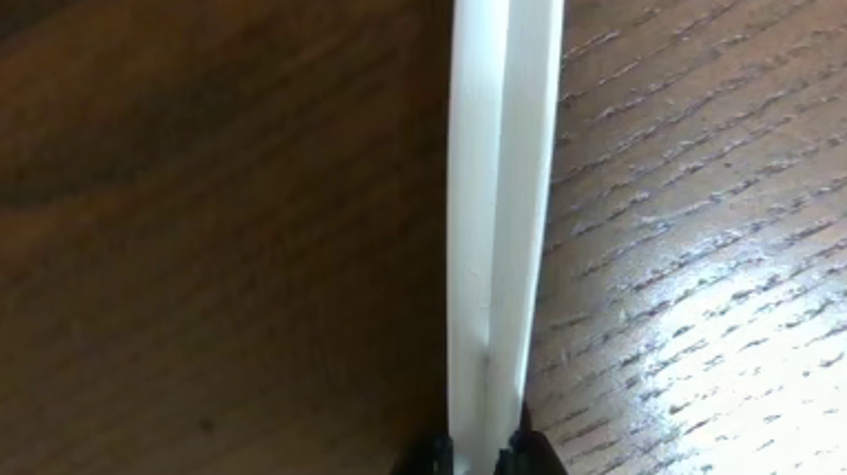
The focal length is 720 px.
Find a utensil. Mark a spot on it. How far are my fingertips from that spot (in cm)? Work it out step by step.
Where the fingertips would meet: at (462, 469), depth ≈ 9.5 cm
Utensil: at (500, 45), depth ≈ 8.1 cm
Ahead = object depth − fingertip depth = 8.1 − 9.5 = -1.4 cm
Right of the fingertips ≈ 0.4 cm
Down from the fingertips ≈ -5.3 cm
Distance = √(ahead² + right² + down²) = √((-1.4)² + 0.4² + (-5.3)²) = 5.5 cm
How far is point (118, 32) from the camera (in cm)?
8.0
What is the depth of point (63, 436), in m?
0.093
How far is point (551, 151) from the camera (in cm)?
8.5
